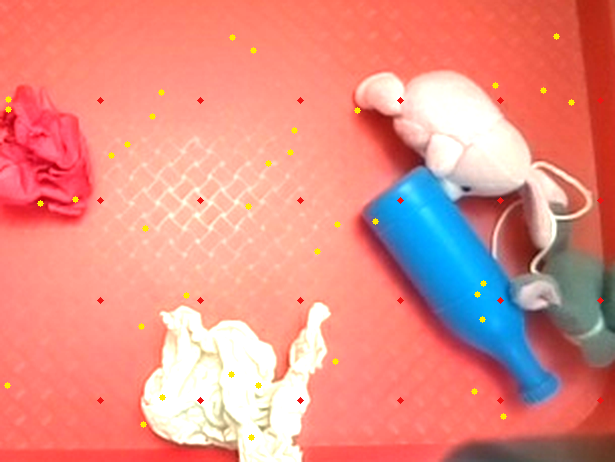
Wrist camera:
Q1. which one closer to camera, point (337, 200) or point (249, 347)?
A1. Point (249, 347) is nearer.

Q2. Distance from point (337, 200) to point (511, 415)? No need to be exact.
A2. Just about 0.13m.

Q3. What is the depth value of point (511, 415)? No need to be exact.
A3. It's about 0.31m away.

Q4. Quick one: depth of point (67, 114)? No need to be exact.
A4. The camera is 0.29m from point (67, 114).

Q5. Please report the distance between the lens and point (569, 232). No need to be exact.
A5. I'd estimate 0.32m.

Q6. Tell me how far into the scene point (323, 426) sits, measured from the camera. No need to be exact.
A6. It's roughly 0.30m from the lens.

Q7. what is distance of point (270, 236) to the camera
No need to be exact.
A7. Somewhere near 0.31m.

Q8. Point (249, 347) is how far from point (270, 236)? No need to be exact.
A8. Just about 0.06m.

